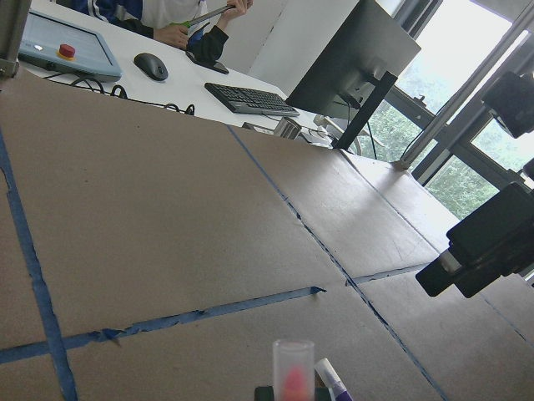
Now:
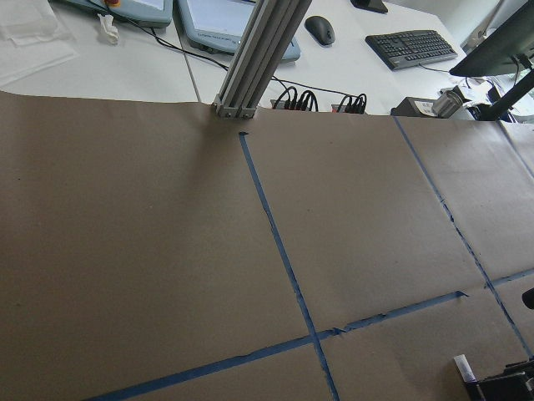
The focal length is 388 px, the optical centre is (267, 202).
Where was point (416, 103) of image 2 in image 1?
[256, 128]
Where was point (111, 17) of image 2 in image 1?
out of view
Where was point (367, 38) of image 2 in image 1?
[206, 84]
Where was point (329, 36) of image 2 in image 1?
[161, 71]
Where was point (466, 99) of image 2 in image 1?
[310, 142]
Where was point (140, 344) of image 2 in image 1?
out of view
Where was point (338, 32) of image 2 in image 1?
[173, 73]
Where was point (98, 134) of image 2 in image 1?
out of view
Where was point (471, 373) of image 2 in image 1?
[340, 384]
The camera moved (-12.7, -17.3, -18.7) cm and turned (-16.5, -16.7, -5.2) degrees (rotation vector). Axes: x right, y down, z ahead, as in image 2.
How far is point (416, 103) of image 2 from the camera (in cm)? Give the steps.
Match in image 1: (256, 128)
Lens distortion: small
With the camera's turn undone = (256, 128) rotated by (16.5, 16.7, 5.2) degrees = (391, 0)
Parallax in y = 0 - 103 = -103 px
Pixels from centre = 0 - 202 = -202 px
Depth = (focal length * move down - pixels from centre * move ahead) / parallax = (388 * (-17.3) - (-202) * (-18.7)) / (-103) = (-6712.4 - 3777.4) / (-103) = -10489.8 / (-103) = 101.8 cm
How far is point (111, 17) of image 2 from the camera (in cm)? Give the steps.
Match in image 1: out of view, so can't triangulate
Depth by eye ≈ 78.1 cm
